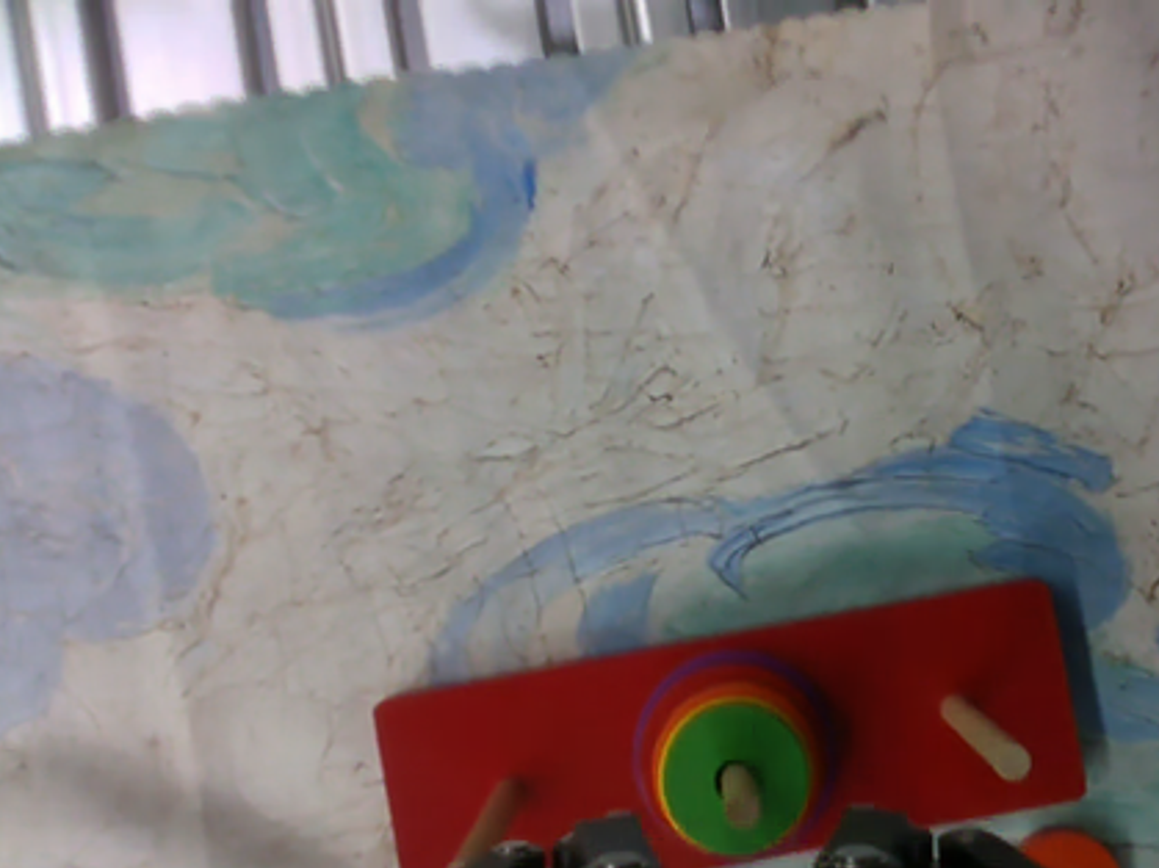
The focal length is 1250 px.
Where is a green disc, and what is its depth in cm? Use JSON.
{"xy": [737, 733], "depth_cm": 29.2}
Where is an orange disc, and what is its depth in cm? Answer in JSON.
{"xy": [1088, 855], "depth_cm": 33.4}
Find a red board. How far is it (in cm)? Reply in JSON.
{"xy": [535, 728], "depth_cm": 32.2}
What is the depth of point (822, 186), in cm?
33.8
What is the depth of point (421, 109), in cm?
33.3
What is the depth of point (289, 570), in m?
0.330
